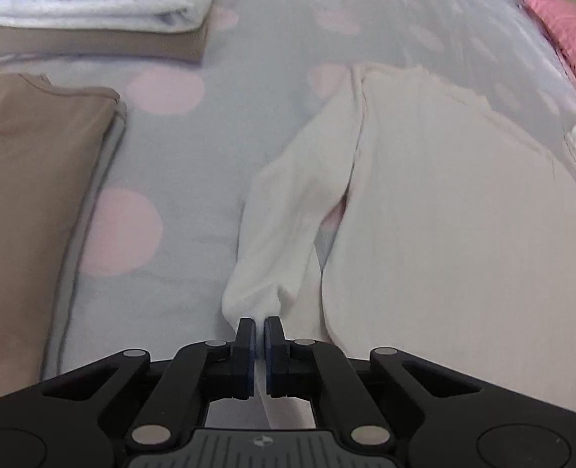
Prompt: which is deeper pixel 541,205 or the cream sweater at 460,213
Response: Pixel 541,205

